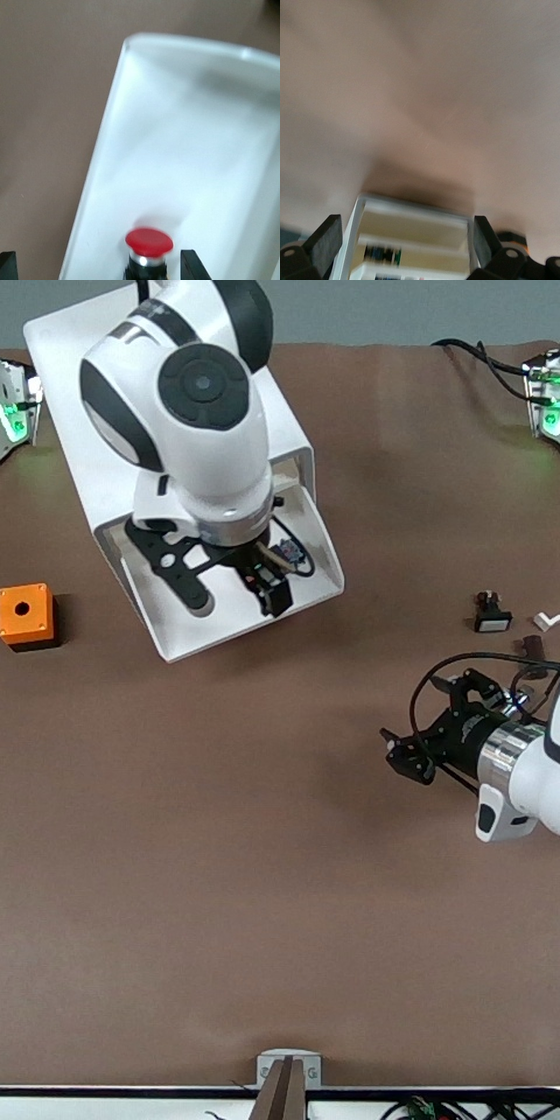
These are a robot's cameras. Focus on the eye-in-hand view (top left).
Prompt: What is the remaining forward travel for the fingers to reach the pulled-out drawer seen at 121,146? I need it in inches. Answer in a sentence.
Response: In the pointing direction, the distance still to close between the jaws and the pulled-out drawer seen at 121,146 is 2.7 inches.

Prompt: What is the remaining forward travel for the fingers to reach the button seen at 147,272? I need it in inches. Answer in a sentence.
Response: In the pointing direction, the distance still to close between the jaws and the button seen at 147,272 is 1.9 inches.

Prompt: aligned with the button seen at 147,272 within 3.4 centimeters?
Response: no

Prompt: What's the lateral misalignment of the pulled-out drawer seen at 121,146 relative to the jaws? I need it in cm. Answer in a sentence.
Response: The lateral shift required before the jaws line up with the pulled-out drawer seen at 121,146 is 1.6 centimeters to the right.

